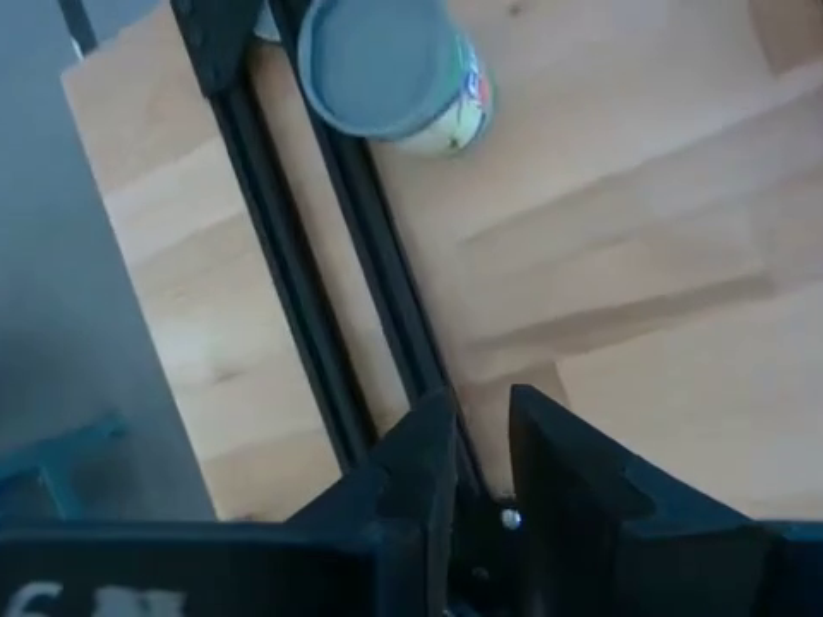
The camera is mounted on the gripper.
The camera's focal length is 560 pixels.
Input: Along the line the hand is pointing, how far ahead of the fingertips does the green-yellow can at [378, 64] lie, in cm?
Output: 14.4 cm.
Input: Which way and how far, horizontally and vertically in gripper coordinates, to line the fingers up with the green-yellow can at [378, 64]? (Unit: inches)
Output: 1.2 in to the left; 2.9 in up.
